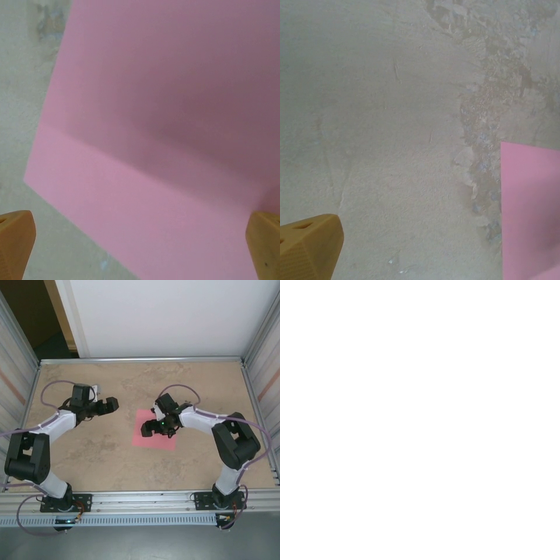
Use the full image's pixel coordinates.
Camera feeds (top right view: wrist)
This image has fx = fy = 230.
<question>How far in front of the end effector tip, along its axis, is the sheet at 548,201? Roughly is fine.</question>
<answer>It's 0.14 meters.</answer>
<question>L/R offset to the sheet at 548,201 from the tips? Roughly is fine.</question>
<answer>Approximately 0.11 meters to the right.</answer>
